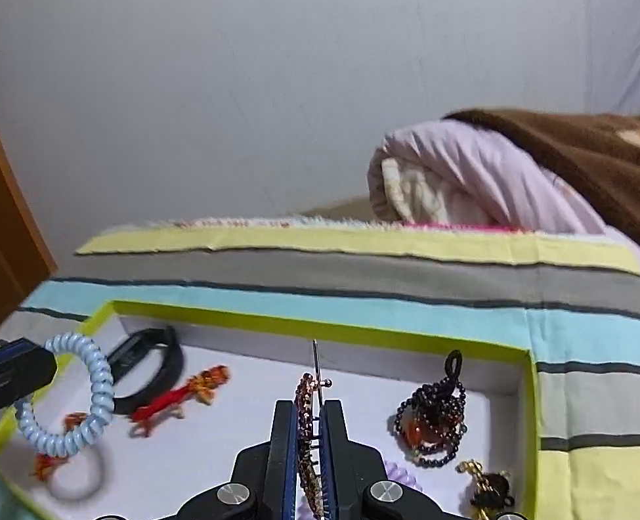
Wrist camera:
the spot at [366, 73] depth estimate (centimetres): 115.3
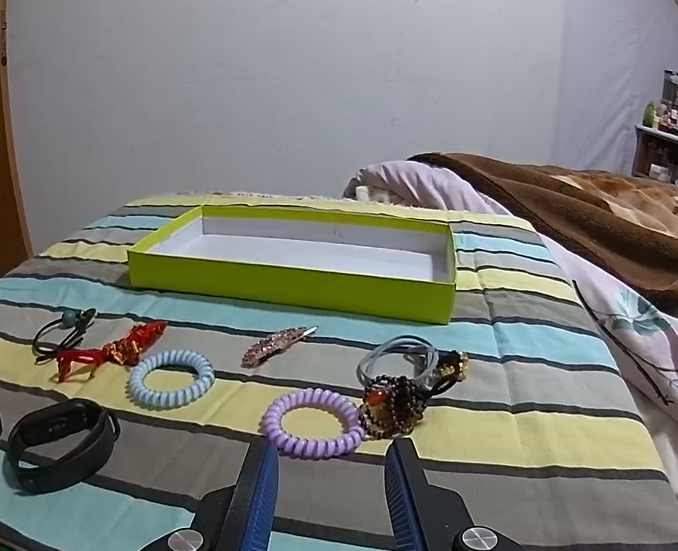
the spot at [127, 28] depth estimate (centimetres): 115.3
